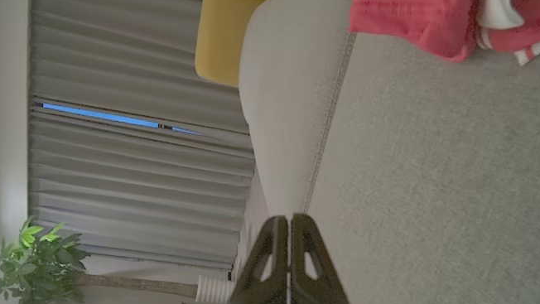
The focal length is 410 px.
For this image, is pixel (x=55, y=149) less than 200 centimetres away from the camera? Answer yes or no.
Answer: No.
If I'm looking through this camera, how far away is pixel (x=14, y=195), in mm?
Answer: Its depth is about 3756 millimetres.
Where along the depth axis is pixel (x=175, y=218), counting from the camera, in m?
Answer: That's 4.016 metres.
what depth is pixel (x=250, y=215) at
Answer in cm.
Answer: Approximately 355.9 centimetres.
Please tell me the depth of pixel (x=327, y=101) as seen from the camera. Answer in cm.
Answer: 59.1 centimetres, roughly.
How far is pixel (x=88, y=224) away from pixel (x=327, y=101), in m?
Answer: Estimated: 3.900 metres.
